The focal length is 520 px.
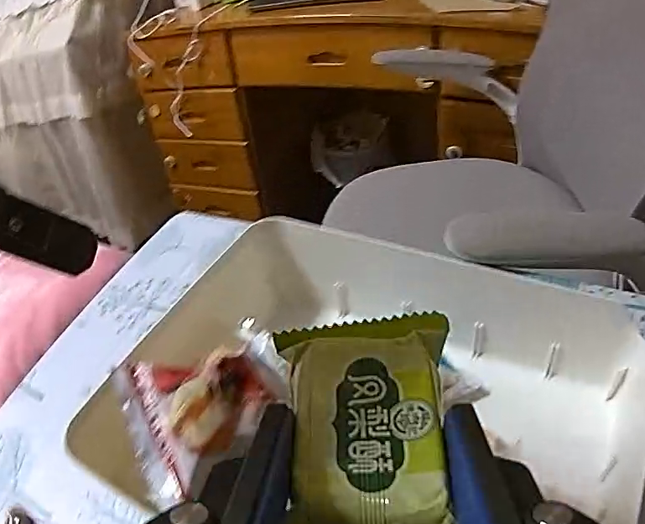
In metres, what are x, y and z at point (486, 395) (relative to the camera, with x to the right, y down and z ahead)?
(0.118, 0.097, 0.352)

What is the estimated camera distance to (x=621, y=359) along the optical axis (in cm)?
30.6

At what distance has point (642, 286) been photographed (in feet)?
1.591

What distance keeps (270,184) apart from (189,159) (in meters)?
0.266

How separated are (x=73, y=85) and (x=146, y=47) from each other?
0.246 metres

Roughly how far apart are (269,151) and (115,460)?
128.5 centimetres

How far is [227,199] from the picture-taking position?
5.180 ft

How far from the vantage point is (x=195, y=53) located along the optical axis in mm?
1243

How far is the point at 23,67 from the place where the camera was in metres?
1.323

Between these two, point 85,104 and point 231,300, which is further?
point 85,104

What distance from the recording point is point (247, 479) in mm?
88

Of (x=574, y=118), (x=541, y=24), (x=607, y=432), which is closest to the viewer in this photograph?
(x=607, y=432)

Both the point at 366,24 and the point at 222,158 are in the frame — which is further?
the point at 222,158

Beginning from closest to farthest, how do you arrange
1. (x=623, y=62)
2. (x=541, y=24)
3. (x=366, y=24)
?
(x=623, y=62), (x=541, y=24), (x=366, y=24)

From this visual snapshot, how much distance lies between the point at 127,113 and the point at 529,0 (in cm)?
115.9

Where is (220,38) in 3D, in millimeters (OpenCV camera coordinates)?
(-264, -560, 1190)

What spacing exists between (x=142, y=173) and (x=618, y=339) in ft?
5.006

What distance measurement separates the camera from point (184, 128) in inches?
56.95

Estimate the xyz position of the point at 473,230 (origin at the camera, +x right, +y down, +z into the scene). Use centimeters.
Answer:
(14.4, -3.1, 47.7)

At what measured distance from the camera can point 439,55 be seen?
0.923m

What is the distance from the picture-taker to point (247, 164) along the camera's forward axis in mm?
1460

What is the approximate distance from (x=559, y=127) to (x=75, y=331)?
70.7 cm
